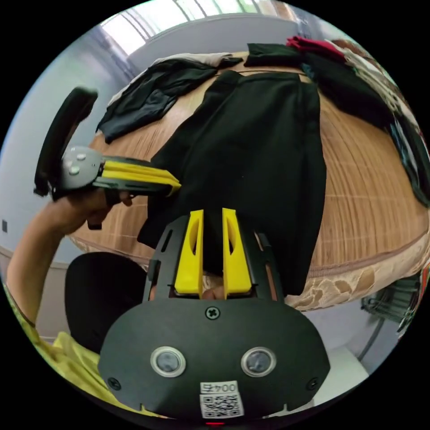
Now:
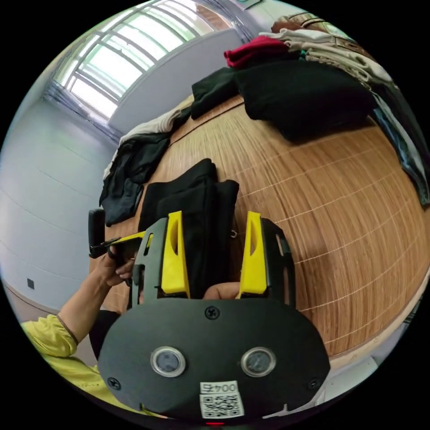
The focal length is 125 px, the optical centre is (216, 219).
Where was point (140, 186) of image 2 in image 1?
[174, 97]
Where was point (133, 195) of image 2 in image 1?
[163, 102]
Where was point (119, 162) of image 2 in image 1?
[146, 79]
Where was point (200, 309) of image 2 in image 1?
on the gripper
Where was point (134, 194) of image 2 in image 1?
[164, 102]
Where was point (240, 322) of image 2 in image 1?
on the gripper
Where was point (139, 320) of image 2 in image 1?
on the gripper
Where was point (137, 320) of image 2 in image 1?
on the gripper
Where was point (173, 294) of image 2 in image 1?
on the gripper
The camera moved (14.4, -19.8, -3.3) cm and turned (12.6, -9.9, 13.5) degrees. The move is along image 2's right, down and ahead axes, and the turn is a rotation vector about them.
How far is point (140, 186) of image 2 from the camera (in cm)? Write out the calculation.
In image 1: (174, 97)
Lens distortion: too large to triangulate
Depth ≈ 49.1 cm
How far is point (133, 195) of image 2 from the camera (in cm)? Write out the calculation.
In image 1: (163, 102)
Lens distortion: too large to triangulate
Depth ≈ 48.1 cm
